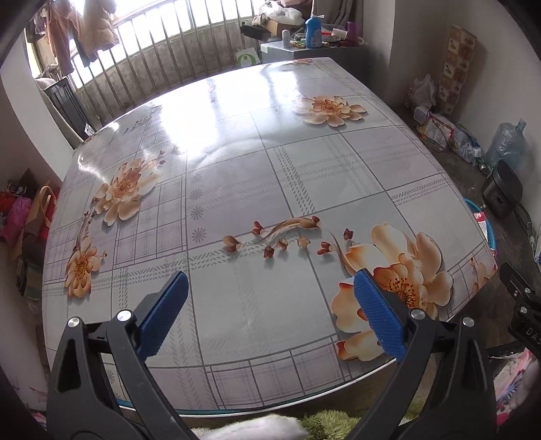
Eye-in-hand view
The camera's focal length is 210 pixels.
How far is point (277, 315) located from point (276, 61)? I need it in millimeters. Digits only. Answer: 1199
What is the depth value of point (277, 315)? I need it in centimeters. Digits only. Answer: 13.6
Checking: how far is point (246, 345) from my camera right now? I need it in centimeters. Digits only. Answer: 12.5
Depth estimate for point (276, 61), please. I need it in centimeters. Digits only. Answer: 91.4
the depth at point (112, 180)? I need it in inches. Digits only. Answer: 9.8
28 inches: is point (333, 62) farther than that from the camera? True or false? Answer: false
